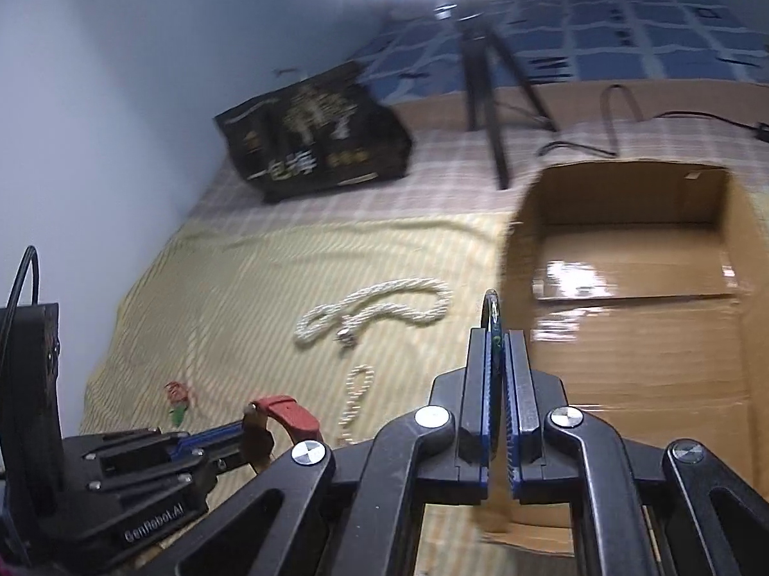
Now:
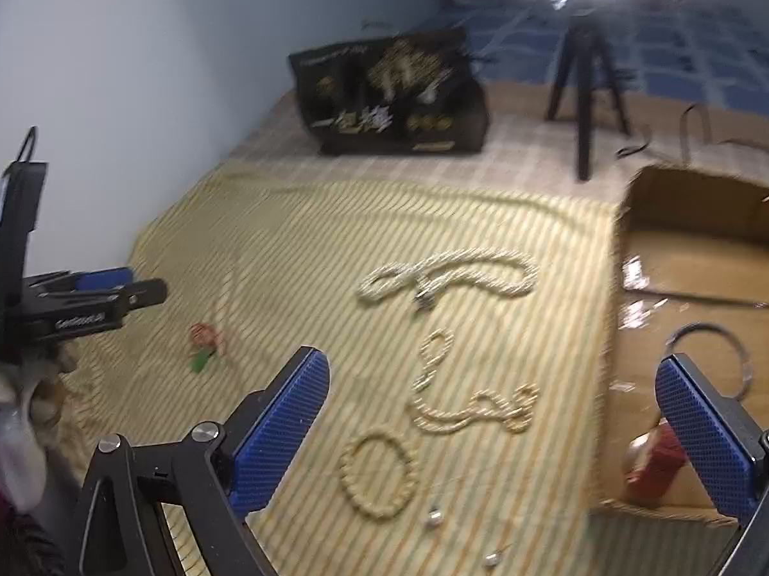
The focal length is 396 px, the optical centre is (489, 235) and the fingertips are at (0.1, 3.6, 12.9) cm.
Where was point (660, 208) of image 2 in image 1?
[573, 207]
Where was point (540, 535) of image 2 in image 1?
[462, 557]
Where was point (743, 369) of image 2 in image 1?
[677, 372]
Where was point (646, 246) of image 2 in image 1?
[563, 251]
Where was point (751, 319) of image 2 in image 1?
[686, 314]
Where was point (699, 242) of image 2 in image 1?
[624, 236]
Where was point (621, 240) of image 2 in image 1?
[520, 253]
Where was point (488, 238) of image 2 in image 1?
[405, 267]
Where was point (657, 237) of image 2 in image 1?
[576, 238]
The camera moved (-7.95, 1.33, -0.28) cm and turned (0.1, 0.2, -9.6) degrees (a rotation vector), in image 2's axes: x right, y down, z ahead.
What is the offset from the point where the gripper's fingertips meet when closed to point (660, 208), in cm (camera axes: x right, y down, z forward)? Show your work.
Match in image 1: (573, 207)
Lens distortion: too large to triangulate
Depth: about 32.9 cm
Right of the camera: about 15.2 cm
Down from the camera: about -2.4 cm
Offset = (right, down, depth) - fingertips = (15.2, -2.4, 32.9) - (0.1, 3.6, 12.9) = (15.1, -6.0, 20.0) cm
Would the fingertips close on that exact spot? no
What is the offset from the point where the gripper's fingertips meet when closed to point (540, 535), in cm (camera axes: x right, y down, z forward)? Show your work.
Match in image 1: (462, 557)
Lens distortion: too large to triangulate
Depth: about 18.4 cm
Right of the camera: about 3.0 cm
Down from the camera: about 17.8 cm
Offset = (right, down, depth) - fingertips = (3.0, 17.8, 18.4) - (0.1, 3.6, 12.9) = (2.9, 14.2, 5.5) cm
Would the fingertips close on that exact spot? no
